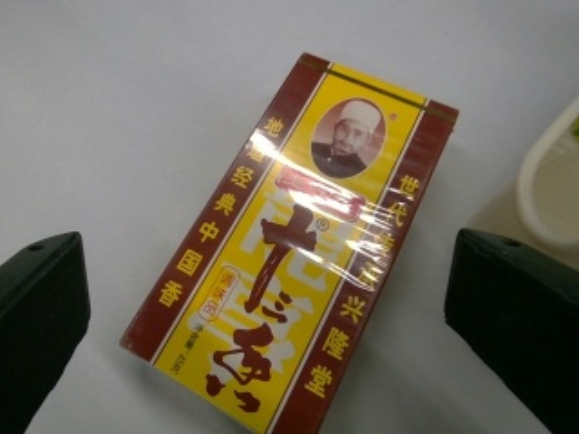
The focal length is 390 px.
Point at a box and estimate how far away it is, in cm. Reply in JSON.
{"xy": [250, 320], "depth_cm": 11.1}
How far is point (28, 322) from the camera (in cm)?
6.5
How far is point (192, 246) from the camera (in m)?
0.120
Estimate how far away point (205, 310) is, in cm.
11.3
